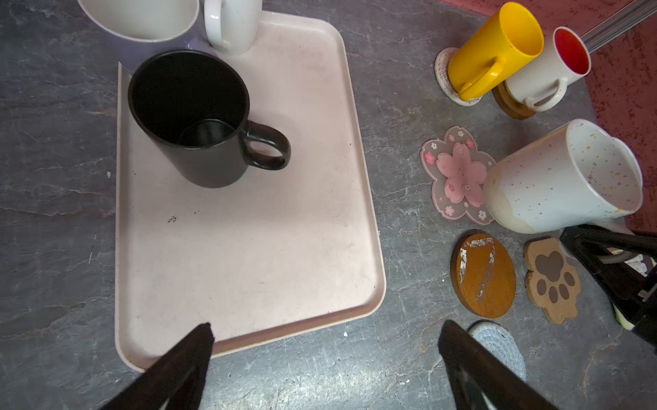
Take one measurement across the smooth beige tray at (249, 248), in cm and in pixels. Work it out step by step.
True span ≈ 27.6 cm
Opposite edges: (115, 207), (365, 161)
Span in pixels = sqrt((365 - 115)^2 + (207 - 161)^2) = 254 px
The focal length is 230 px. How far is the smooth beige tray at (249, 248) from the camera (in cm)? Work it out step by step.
Distance from the camera = focal length * true span / span in pixels = 230 * 27.6 / 254 = 25.0 cm
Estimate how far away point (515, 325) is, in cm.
34.0
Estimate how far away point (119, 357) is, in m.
0.208
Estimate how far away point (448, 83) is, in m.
0.396
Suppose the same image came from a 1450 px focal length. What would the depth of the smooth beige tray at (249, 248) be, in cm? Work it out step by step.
Distance from the camera = focal length * true span / span in pixels = 1450 * 27.6 / 254 = 157.6 cm
